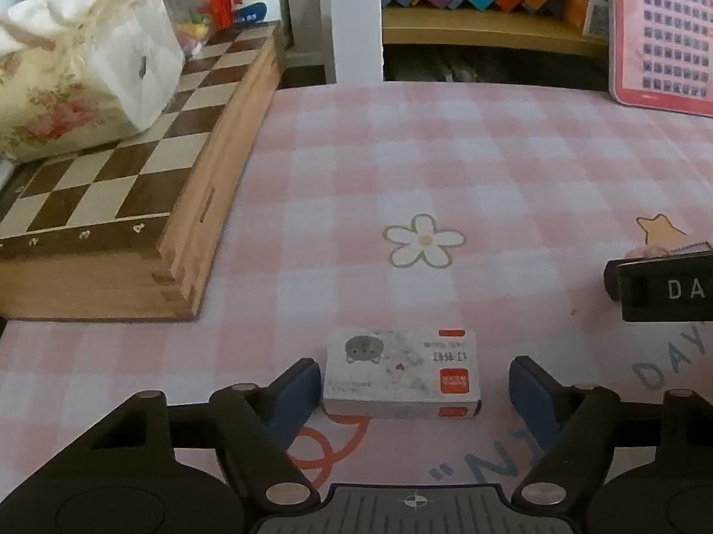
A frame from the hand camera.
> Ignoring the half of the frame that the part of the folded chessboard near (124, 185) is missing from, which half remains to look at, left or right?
Left
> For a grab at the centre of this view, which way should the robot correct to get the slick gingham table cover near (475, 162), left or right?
Right
